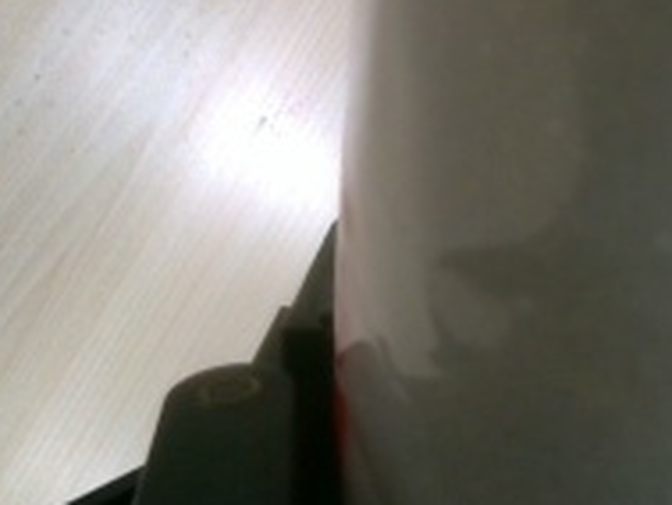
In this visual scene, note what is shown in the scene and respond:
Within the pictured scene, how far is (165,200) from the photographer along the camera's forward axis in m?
0.312

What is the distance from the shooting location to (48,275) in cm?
27.5

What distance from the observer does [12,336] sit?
27.7cm

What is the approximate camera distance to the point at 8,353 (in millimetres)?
279

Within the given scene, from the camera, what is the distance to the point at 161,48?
262mm

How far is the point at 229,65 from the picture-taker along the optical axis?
30.0 centimetres

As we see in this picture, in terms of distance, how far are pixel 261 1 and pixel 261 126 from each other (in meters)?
0.065

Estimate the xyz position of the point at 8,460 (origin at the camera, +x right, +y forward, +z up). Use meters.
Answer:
(-0.118, 0.315, -0.076)

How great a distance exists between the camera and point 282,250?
1.475ft

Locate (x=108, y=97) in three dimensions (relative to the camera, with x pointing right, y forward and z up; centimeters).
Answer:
(-6.9, 25.3, 4.8)

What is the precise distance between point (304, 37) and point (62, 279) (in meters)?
0.139

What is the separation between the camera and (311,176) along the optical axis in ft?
1.396

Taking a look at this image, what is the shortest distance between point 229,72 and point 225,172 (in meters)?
0.051

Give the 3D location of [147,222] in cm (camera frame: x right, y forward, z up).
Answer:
(-6.9, 30.9, 1.2)

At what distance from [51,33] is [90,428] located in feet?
0.646

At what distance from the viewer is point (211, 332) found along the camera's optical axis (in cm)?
41.9
